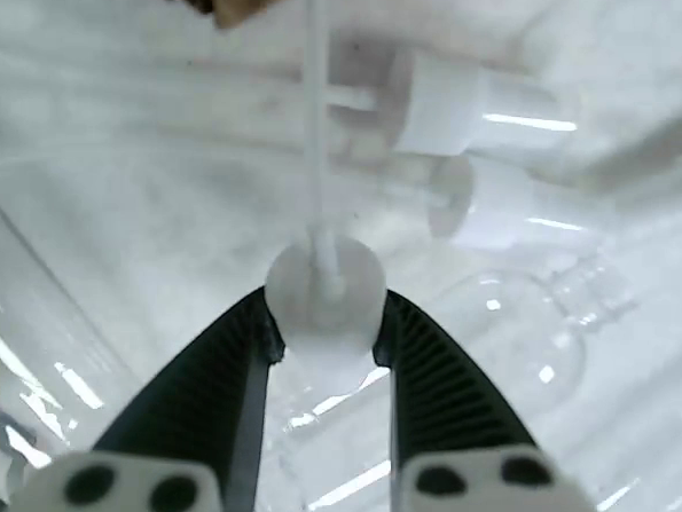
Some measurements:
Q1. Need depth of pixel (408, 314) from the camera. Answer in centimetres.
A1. 12.2 cm

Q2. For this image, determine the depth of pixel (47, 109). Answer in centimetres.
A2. 12.6 cm

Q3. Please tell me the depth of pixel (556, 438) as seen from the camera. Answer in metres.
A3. 0.193 m

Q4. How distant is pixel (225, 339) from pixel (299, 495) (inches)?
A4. 4.2 in

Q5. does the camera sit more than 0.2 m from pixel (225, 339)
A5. no

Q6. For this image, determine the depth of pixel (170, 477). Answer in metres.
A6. 0.075 m

